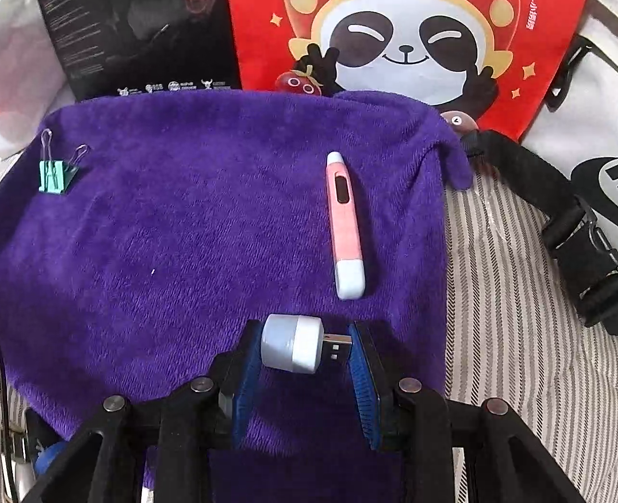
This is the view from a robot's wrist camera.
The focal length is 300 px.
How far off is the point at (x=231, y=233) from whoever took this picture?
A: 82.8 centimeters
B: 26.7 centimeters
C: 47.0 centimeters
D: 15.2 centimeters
D: 15.2 centimeters
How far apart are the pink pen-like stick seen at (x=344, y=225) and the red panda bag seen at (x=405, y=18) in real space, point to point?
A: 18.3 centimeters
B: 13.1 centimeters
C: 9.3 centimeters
B: 13.1 centimeters
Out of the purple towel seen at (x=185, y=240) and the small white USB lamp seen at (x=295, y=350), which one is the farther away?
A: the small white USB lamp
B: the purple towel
B: the purple towel
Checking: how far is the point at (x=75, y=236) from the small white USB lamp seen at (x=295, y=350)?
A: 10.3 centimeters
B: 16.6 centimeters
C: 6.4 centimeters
B: 16.6 centimeters
